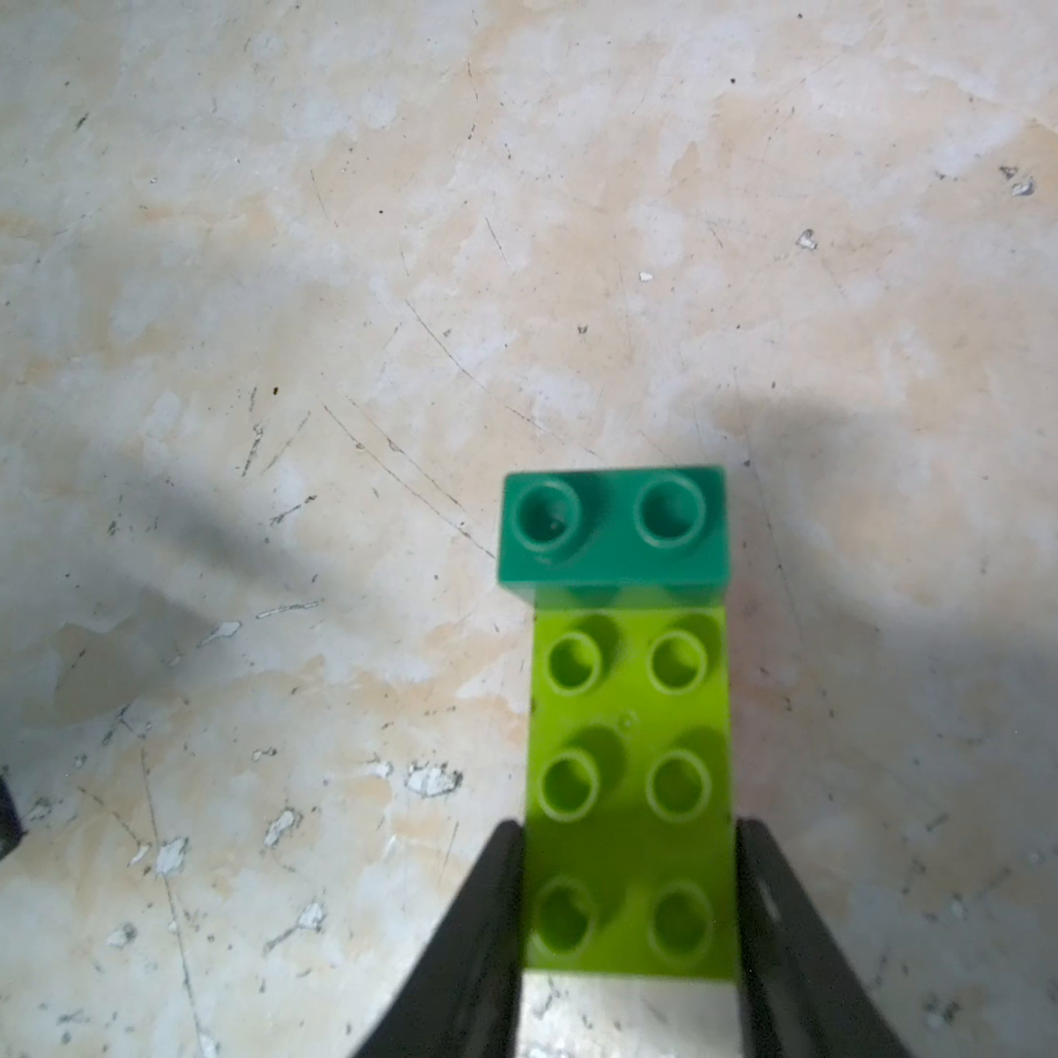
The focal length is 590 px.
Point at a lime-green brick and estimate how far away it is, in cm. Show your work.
Pixel: (630, 734)
Edge pixels: (527, 797), (732, 791)
Span in pixels = √((732 − 527)² + (797 − 791)²) = 205 px
Physical span ≈ 3.0 cm
Distance = focal length × physical span / span in pixels = 590 × 3.0 / 205 = 8.6 cm
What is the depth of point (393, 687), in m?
0.154
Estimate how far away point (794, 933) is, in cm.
7.0
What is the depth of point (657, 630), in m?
0.093
